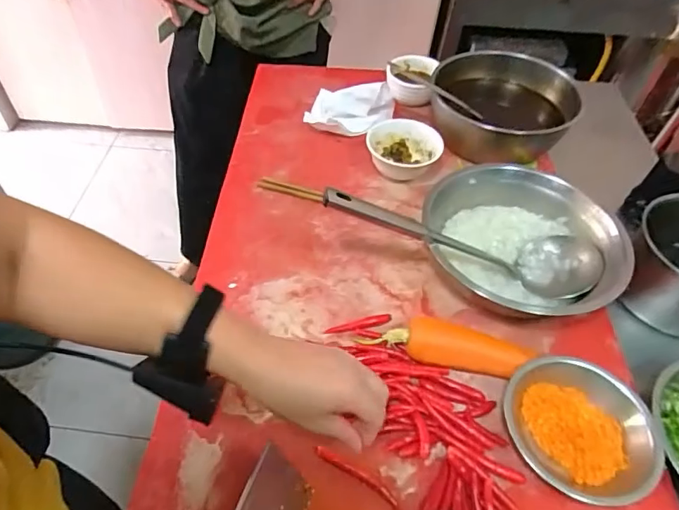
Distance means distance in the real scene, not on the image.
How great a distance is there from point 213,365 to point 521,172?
19.09 inches

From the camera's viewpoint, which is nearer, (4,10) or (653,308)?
(653,308)

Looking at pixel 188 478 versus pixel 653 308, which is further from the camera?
pixel 653 308

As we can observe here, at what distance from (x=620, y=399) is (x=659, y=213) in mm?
284

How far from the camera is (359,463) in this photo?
465mm

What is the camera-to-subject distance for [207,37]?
937 millimetres

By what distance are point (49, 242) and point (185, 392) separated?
0.162 meters

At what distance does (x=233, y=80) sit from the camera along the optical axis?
1.004 m

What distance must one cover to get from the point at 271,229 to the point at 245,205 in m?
0.061

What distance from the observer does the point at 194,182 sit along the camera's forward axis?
1199 mm

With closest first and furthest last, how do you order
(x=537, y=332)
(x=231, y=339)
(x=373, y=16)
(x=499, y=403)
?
(x=231, y=339) → (x=499, y=403) → (x=537, y=332) → (x=373, y=16)

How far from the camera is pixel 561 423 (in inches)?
19.44

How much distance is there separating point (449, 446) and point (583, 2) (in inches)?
59.69

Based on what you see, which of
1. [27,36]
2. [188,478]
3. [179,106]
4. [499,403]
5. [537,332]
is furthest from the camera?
[27,36]

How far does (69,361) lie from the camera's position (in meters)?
1.161

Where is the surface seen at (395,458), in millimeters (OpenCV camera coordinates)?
(54, 200, 472)

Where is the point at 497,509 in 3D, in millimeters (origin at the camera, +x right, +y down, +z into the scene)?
(143, 234, 449)

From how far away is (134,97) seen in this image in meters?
1.770

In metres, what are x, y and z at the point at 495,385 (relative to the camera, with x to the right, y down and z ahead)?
(0.167, 0.142, 0.532)

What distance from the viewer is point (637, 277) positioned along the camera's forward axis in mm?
628

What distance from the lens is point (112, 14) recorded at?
1.500 m

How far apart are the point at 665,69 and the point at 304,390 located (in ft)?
6.428

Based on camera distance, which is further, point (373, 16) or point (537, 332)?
point (373, 16)
